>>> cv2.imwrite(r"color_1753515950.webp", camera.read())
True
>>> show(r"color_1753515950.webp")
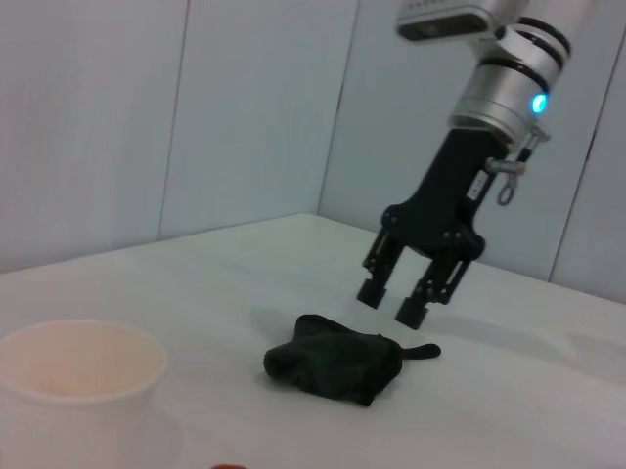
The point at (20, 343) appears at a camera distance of 26.8 centimeters.
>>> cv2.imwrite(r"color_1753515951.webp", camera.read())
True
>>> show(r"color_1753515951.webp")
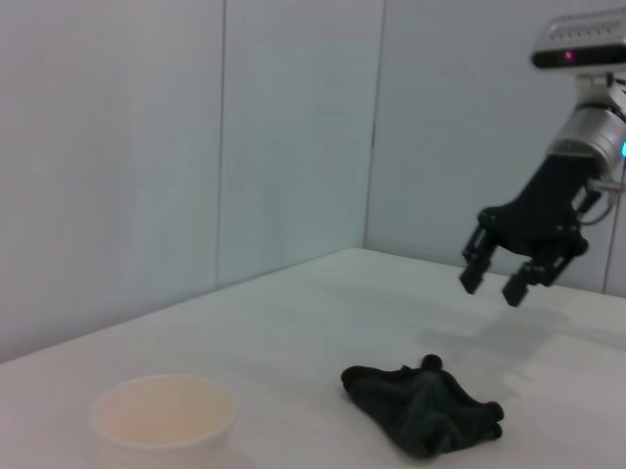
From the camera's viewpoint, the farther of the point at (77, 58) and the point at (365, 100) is the point at (365, 100).
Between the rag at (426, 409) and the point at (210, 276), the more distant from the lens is the point at (210, 276).
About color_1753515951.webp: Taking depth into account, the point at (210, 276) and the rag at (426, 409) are 36.7 centimeters apart.
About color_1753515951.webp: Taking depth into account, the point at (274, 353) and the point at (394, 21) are 64.9 centimeters apart.
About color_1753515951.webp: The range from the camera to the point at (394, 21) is 99.1 centimeters.
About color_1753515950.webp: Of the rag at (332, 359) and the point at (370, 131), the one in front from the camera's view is the rag at (332, 359).
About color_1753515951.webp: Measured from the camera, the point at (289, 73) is 80.2 centimeters away.
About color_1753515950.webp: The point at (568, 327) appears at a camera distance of 69.1 centimeters.
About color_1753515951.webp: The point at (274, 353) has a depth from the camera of 58.0 centimeters.
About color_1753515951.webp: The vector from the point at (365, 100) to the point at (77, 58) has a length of 54.9 centimeters.
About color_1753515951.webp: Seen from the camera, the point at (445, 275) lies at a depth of 91.6 centimeters.
